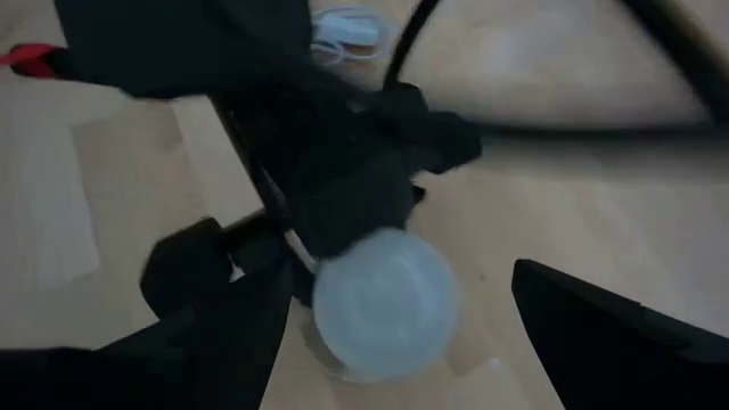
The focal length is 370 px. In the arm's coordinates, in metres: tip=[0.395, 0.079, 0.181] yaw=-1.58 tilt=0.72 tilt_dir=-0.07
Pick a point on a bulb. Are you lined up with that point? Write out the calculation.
Bulb: at (386, 301)
Where the gripper would land, going straight down: (366, 317)
Offset right in the image ≈ -0.001 m
Offset up in the image ≈ -0.006 m (measured parallel to the ground, though from here the point appears above the landing spot)
Image right, in the arm's axes = (cos(yaw), sin(yaw)) = (cos(-1.58), sin(-1.58)) = (-0.009, -1.000)
Image up, in the arm's axes = (-sin(yaw), cos(yaw)) = (1.000, -0.009)
Move = offset right × image right + offset up × image up = -0.001 × (-0.009, -1.000) + (-0.006) × (1.000, -0.009) = (-0.006, 0.001) m
Target = tip + move = (0.395, 0.079) + (-0.006, 0.001) = (0.389, 0.080) m
Length of the move = √((-0.006)² + 0.001²) = 0.006 m
Lined up (within 0.02 m)? 0.006 < 0.02, so yes
